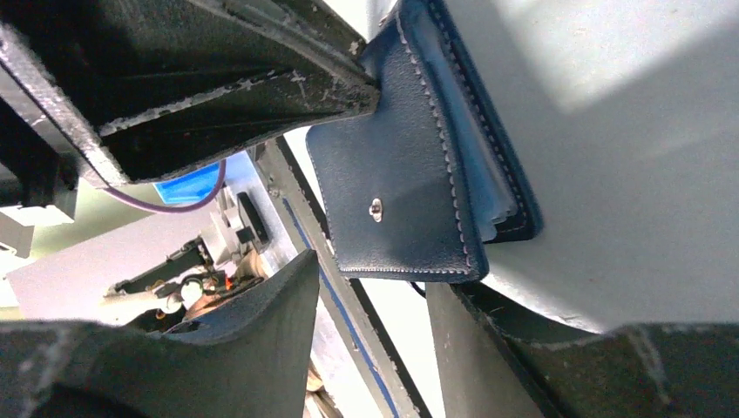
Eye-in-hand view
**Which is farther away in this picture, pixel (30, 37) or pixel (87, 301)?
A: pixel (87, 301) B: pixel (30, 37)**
A

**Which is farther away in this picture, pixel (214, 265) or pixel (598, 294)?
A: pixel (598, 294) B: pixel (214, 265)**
B

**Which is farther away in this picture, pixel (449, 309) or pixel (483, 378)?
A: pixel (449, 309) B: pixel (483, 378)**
A

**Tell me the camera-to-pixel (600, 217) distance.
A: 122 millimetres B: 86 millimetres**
B

